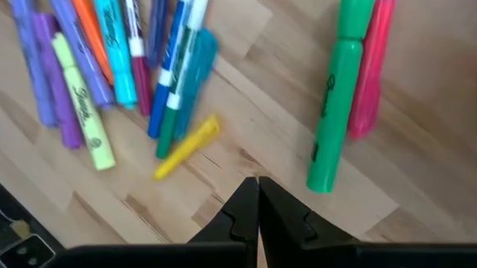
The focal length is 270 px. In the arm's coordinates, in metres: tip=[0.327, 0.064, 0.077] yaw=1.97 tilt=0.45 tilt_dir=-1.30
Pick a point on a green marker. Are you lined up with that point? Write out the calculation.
Green marker: at (333, 117)
Where the gripper would land: (302, 135)
Offset right in the picture: about 0.019 m
Offset up in the picture: about 0.018 m
Picture right, in the arm's axes = (cos(yaw), sin(yaw)) = (cos(1.97), sin(1.97)) = (-0.389, 0.921)
Picture up, in the arm's axes = (-sin(yaw), cos(yaw)) = (-0.921, -0.389)
Move = offset right * picture right + offset up * picture up = 0.019 * (-0.389, 0.921) + 0.018 * (-0.921, -0.389) = (-0.024, 0.010) m
Target = tip + move = (0.327, 0.064) + (-0.024, 0.010) = (0.303, 0.074) m
Distance to move = sqrt((-0.024)^2 + 0.010^2) = 0.026 m
Lined up (within 0.02 m)? 0.026 >= 0.02, so no
